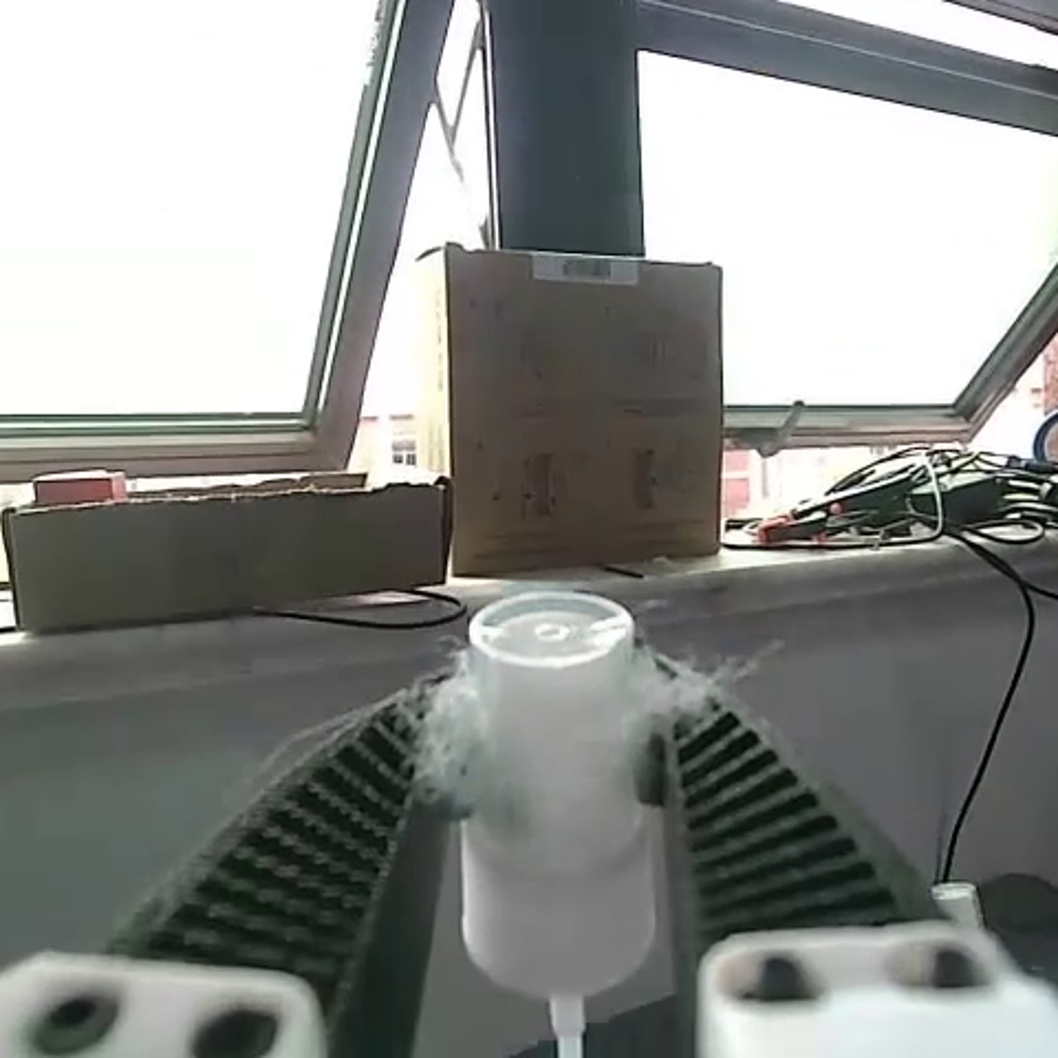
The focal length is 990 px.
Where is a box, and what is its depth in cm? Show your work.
Pixel: (569, 417)
Endpoints: (569, 256), (569, 565)
Size in the image = 565 - 256 = 309 px
Real size ~ 18.9 cm
Depth = focal length * real size / size in the image = 990 * 18.9 / 309 = 60.6 cm
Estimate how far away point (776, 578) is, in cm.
63.3
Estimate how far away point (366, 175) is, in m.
0.886
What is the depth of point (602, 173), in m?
0.777
